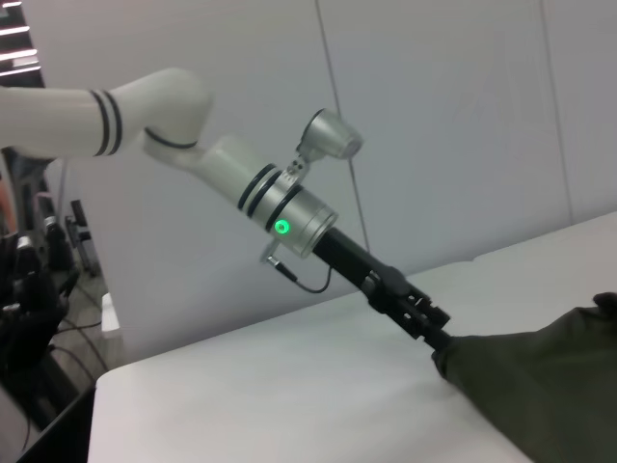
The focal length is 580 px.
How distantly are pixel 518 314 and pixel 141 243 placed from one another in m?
0.511

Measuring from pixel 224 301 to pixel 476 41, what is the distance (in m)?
0.562

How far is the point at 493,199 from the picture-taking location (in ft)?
3.188

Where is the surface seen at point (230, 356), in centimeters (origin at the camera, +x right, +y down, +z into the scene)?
(-10.8, 16.0, 76.1)

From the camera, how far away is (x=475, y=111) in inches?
36.96

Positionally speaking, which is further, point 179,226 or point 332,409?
point 179,226

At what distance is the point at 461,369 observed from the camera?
56.6 centimetres

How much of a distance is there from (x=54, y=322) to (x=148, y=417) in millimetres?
989

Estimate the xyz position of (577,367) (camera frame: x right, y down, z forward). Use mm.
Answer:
(240, 121, 535)

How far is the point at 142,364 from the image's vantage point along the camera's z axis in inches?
31.83

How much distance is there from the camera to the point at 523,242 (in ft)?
3.232

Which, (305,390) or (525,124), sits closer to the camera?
(305,390)

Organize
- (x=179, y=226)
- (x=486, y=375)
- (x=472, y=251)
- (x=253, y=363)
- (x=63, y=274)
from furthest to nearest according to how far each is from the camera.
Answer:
(x=63, y=274), (x=472, y=251), (x=179, y=226), (x=253, y=363), (x=486, y=375)

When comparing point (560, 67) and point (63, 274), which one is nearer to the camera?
point (560, 67)

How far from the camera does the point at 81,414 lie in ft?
2.346

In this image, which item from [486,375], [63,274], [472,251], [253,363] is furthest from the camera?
[63,274]

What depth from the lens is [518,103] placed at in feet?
3.143

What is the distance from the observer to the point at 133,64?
2.584 feet

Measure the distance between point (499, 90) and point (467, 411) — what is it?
1.996ft

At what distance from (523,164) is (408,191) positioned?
21.2cm

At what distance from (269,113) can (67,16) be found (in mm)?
288

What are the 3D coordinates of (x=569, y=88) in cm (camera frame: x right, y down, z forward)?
(42.4, -24.2, 98.0)

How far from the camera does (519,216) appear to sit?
990 mm
